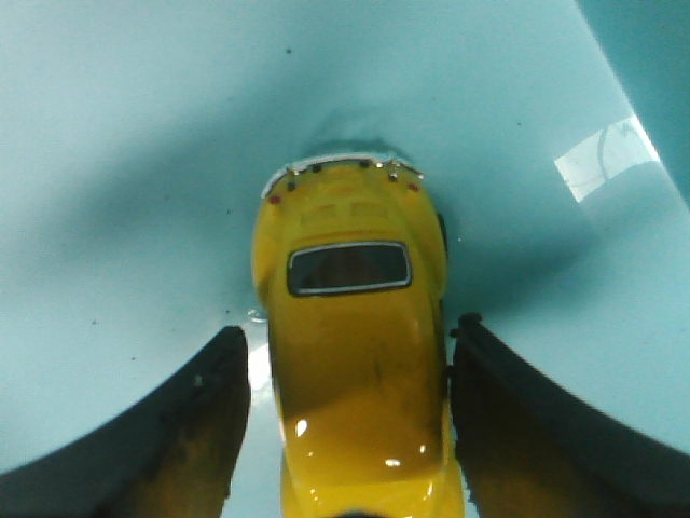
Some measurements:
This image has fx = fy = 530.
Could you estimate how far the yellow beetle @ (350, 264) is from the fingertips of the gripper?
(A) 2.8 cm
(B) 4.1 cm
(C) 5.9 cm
(A)
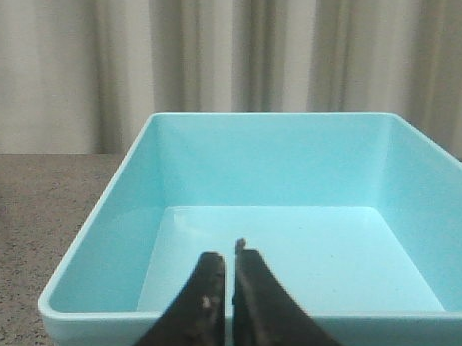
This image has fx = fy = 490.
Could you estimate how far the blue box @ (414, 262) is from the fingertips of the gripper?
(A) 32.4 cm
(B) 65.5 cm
(A)
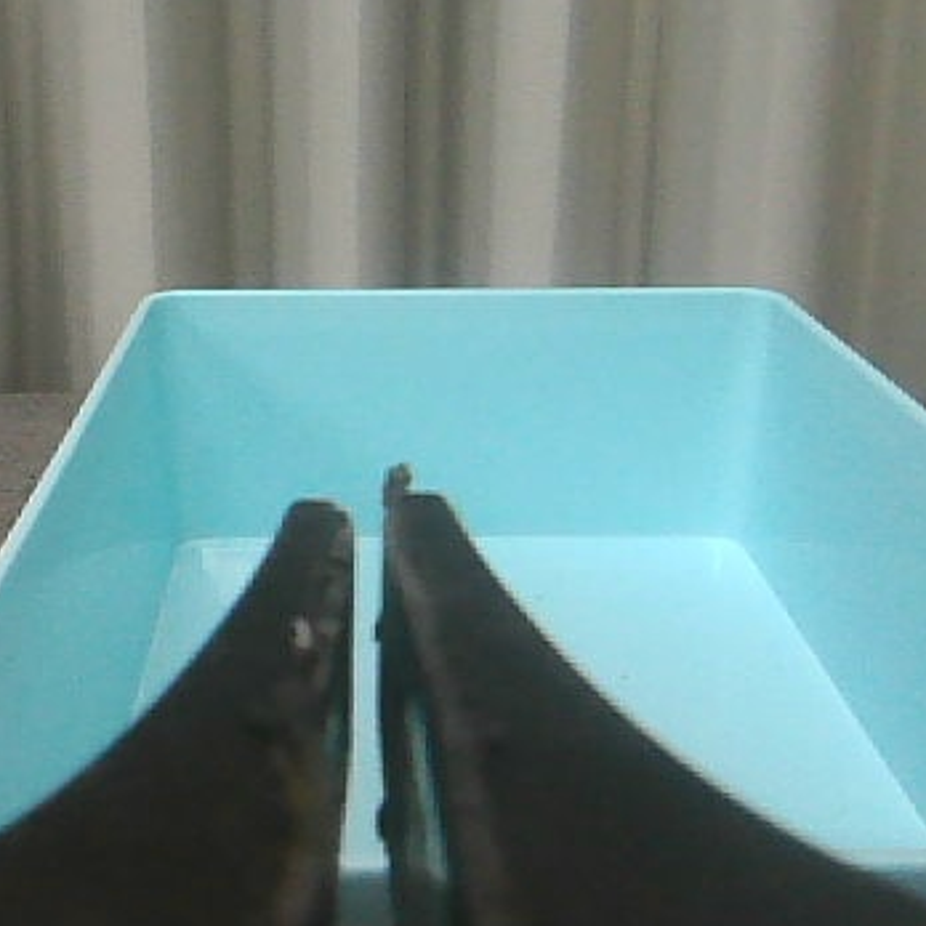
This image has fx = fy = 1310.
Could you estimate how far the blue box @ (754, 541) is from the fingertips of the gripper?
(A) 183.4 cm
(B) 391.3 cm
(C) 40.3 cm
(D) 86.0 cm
(C)
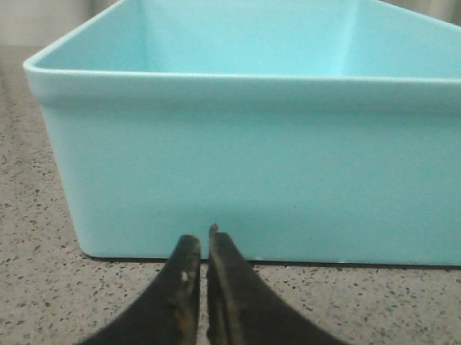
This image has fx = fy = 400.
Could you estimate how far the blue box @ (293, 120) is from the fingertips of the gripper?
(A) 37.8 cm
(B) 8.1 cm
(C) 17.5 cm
(B)
